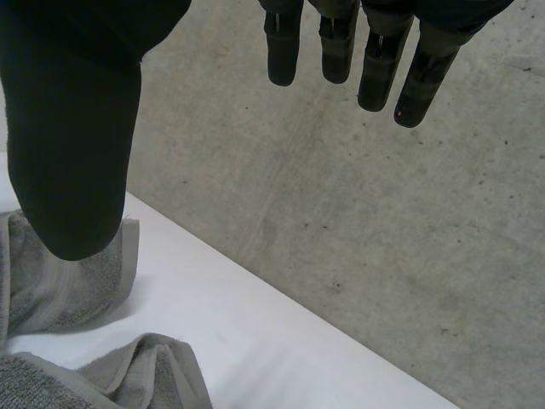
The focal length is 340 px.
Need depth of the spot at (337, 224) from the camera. About 67.0cm
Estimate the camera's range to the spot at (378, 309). About 64.3cm
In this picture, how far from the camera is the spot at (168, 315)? About 47.1cm
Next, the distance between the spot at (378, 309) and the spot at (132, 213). About 56.1cm
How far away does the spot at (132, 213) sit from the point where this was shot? About 75.6cm
